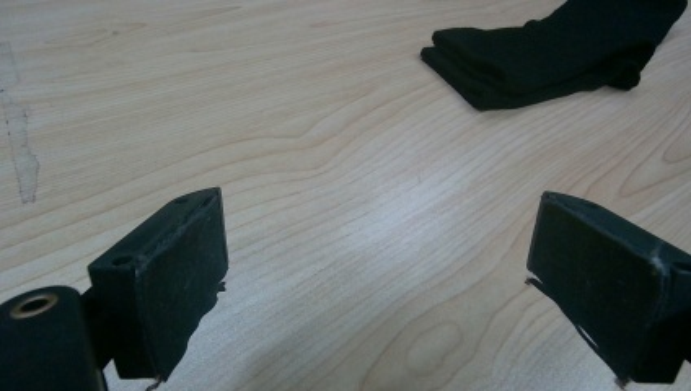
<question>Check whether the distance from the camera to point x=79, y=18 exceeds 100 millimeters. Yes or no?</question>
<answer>yes</answer>
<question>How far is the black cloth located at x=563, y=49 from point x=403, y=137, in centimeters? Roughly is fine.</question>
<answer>My estimate is 15 centimeters.</answer>
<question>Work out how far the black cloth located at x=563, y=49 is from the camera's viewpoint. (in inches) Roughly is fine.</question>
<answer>I'd estimate 10 inches.</answer>
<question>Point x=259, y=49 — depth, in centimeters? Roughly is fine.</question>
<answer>I'd estimate 24 centimeters.</answer>
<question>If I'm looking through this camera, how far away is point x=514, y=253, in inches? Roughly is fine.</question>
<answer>Approximately 6 inches.</answer>
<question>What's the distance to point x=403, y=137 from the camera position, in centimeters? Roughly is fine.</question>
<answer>19 centimeters, roughly.</answer>
